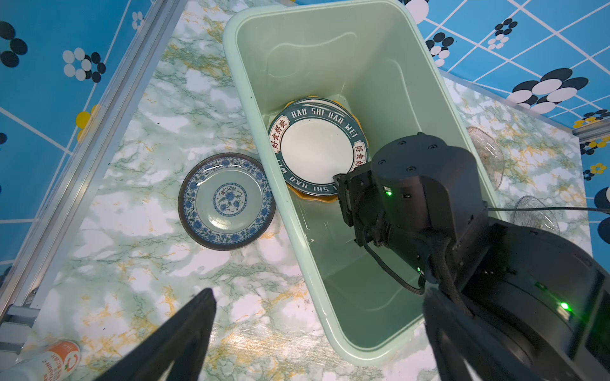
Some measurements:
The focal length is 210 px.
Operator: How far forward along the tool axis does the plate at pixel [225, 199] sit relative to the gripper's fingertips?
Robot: 9.9 inches
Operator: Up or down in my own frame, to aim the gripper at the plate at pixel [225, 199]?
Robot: down
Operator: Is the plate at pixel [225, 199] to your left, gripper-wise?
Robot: yes
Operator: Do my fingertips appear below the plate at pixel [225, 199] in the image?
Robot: yes
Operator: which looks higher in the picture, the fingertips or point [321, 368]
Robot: the fingertips
